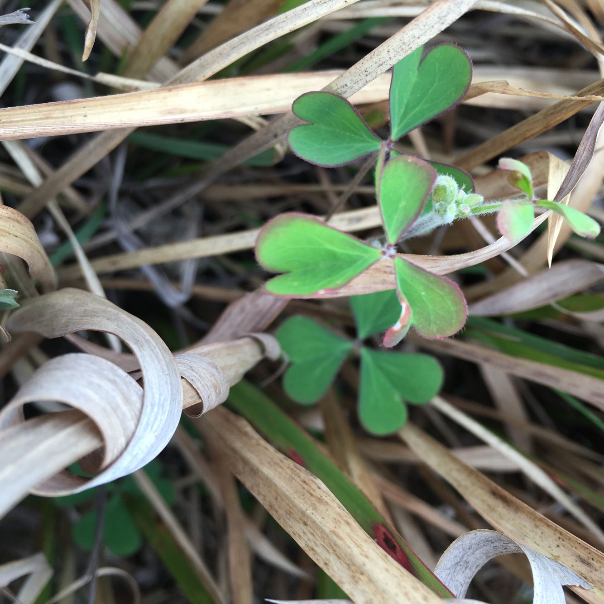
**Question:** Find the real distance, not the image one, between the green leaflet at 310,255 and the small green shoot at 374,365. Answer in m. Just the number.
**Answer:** 0.033

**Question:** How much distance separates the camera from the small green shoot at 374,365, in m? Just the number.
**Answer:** 0.104

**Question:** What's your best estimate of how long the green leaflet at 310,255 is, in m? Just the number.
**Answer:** 0.011

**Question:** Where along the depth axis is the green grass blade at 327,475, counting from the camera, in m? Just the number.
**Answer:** 0.089

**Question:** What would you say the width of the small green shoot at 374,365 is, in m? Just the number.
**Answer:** 0.017

